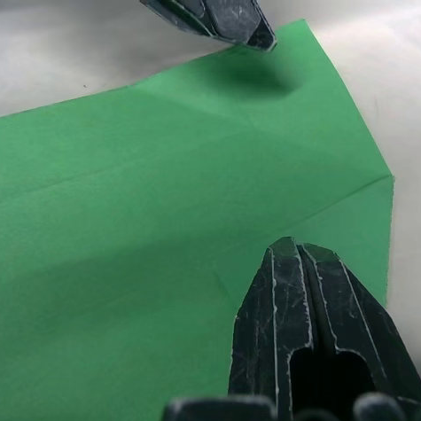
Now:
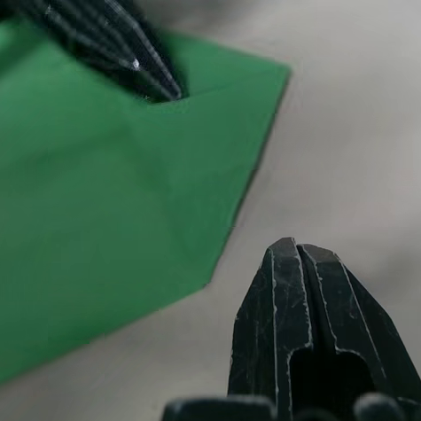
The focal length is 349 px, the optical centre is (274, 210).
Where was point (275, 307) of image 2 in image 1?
on the gripper
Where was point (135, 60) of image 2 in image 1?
moved
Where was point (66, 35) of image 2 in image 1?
moved
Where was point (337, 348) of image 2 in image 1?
on the gripper
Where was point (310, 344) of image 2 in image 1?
on the gripper
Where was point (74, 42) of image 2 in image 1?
moved
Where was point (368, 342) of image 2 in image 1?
on the gripper
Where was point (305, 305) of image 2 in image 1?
on the gripper
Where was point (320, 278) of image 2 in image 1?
on the gripper
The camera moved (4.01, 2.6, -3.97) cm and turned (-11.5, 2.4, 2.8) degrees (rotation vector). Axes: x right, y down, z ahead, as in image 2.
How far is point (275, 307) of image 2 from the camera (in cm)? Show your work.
In image 1: it moves with the camera, so can't triangulate
Depth by eye ≈ 6.4 cm
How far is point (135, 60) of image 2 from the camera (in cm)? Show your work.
In image 1: it moved, so can't triangulate
Depth by eye ≈ 12.7 cm
